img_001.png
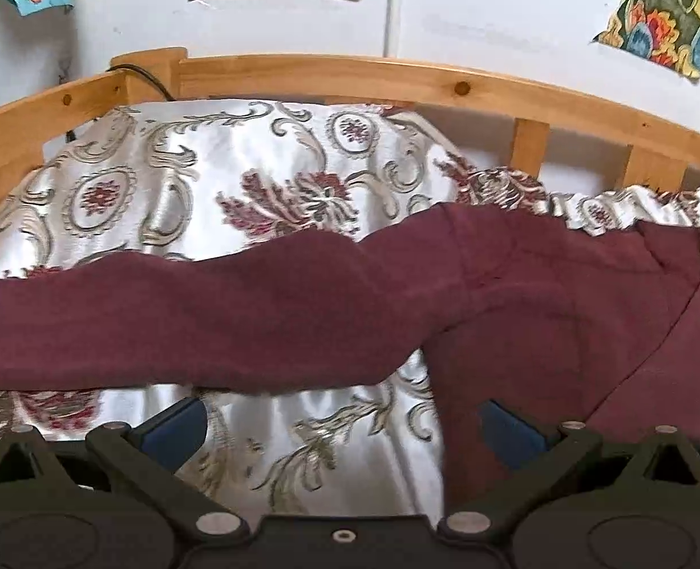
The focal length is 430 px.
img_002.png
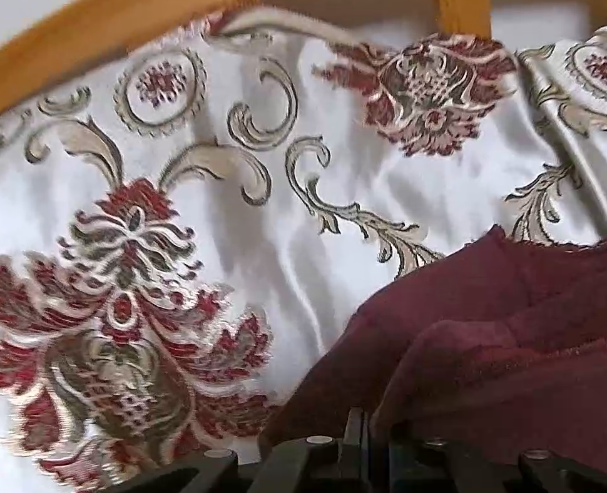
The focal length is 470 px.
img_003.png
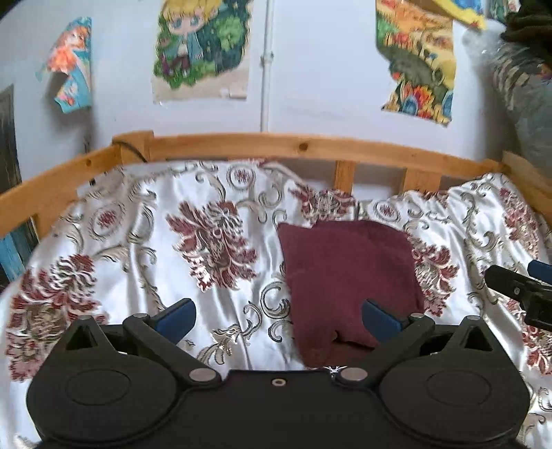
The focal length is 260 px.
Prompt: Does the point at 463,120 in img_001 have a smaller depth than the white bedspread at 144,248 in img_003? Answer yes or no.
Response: no

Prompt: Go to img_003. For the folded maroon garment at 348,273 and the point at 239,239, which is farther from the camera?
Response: the point at 239,239

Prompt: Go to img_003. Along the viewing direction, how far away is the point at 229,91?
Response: 56.2 cm

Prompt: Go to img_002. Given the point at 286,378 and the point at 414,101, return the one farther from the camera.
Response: the point at 414,101

